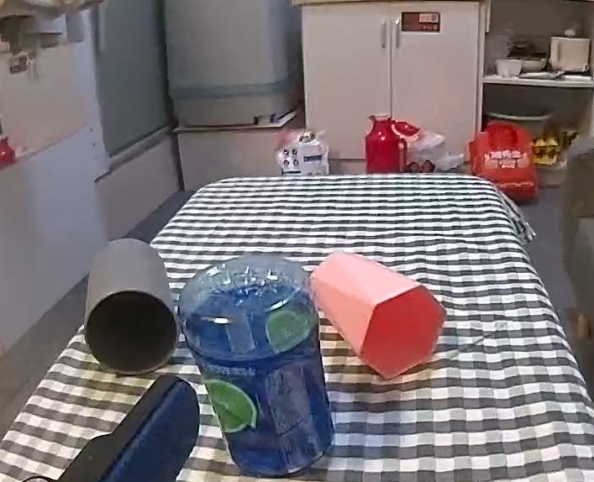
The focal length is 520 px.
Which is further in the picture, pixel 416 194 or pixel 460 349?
pixel 416 194

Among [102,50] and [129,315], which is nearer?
[129,315]

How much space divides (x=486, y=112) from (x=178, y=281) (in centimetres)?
183.7

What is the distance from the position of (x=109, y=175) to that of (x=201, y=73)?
1.922 feet

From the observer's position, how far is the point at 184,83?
209.7cm

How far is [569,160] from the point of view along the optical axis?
3.332 feet

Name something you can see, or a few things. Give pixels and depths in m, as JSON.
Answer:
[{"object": "blue cup", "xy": [268, 364], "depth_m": 0.240}]

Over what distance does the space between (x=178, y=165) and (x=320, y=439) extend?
2.117m

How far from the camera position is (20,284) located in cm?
134.3

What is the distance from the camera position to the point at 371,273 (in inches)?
13.90

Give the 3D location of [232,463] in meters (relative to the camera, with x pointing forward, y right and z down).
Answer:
(0.289, -0.044, 0.131)

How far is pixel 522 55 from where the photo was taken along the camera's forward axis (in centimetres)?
194.4

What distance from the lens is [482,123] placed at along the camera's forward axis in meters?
1.959

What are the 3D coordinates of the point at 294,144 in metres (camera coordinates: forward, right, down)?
(2.015, -0.016, -0.377)

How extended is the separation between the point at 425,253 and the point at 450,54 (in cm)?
158.9

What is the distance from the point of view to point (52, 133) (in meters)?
1.452

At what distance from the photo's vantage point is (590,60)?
178.6 centimetres

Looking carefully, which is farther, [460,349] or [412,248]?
[412,248]
